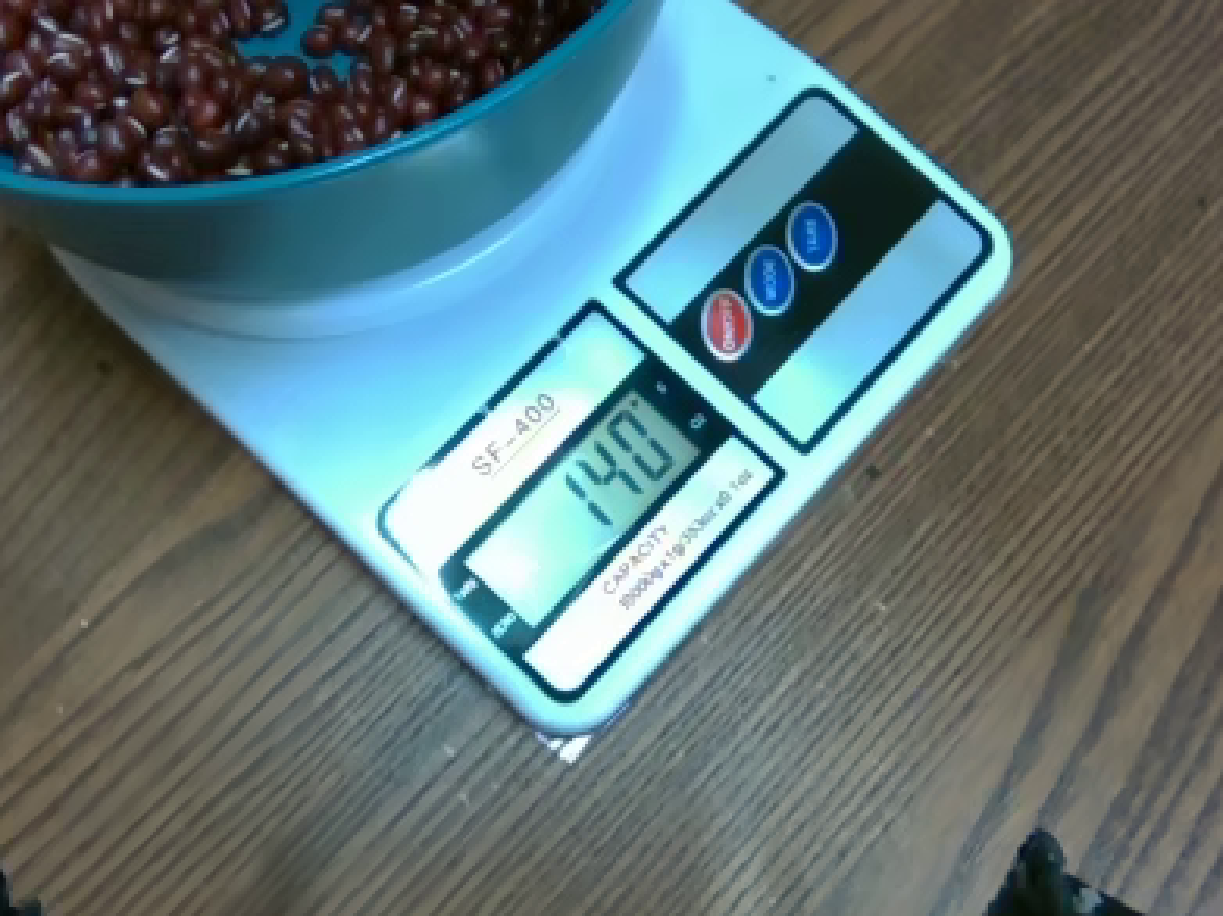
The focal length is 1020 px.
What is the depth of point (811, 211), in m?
0.224
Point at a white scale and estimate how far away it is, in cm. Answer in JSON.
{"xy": [558, 414], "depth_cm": 21.4}
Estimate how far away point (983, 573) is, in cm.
22.1
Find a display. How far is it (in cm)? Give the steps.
Position in the image: (592, 492)
Endpoints: (497, 592), (664, 419)
Apparent span = √((664 - 497)² + (592 - 419)²) = 240 px
Real span ≈ 5.1 cm
Distance = focal length × real span / apparent span = 1020 × 5.1 / 240 = 21.7 cm
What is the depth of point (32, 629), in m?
0.228
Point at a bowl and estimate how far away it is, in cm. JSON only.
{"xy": [301, 232], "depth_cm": 15.6}
